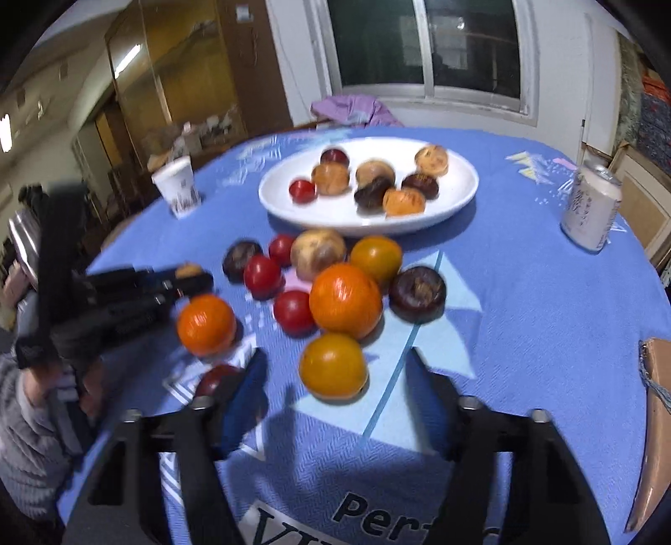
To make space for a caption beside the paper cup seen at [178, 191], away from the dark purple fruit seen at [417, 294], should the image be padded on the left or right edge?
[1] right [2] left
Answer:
[2] left
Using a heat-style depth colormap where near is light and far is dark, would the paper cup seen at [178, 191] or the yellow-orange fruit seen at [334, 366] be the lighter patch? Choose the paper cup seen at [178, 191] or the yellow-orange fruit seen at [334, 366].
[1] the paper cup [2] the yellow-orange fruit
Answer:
[2] the yellow-orange fruit
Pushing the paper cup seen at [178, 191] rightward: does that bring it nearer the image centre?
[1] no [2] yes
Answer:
[2] yes
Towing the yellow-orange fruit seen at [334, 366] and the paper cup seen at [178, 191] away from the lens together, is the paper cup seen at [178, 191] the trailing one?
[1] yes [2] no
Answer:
[2] no
